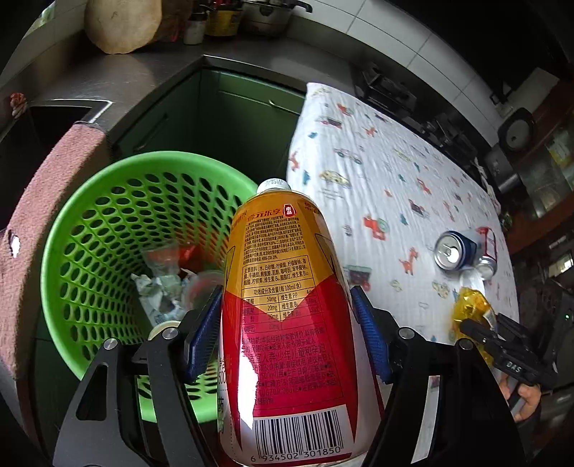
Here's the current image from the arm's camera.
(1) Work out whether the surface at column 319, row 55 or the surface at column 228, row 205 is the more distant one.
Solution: the surface at column 319, row 55
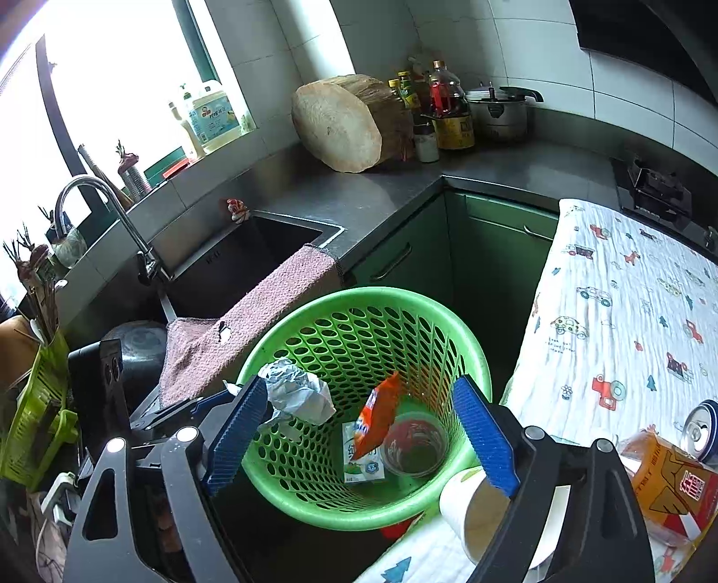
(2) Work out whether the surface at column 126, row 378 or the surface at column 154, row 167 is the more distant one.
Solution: the surface at column 154, row 167
